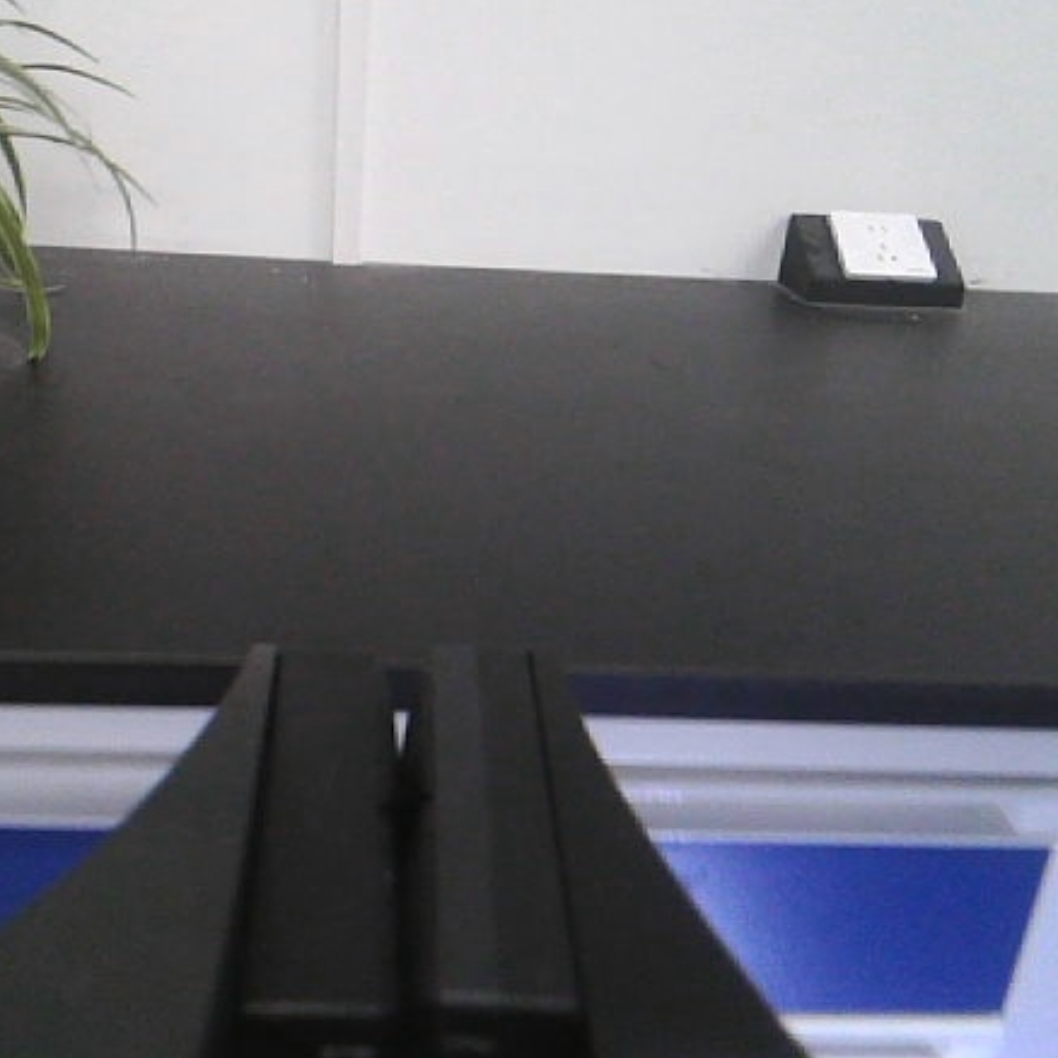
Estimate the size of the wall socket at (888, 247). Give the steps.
Actual span ≈ 9.0 cm
Edge pixels: (836, 247), (928, 247)
Apparent span = 928 − 836 = 92 px
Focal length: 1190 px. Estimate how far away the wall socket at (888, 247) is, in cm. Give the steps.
Distance = focal length × actual span ÷ apparent span = 1190 × 9.0 ÷ 92 = 116.4 cm
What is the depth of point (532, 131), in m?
1.125
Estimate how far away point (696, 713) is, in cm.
49.3
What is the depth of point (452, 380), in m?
0.814
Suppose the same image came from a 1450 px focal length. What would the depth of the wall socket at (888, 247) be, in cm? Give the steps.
Distance = focal length × actual span ÷ apparent span = 1450 × 9.0 ÷ 92 = 141.8 cm
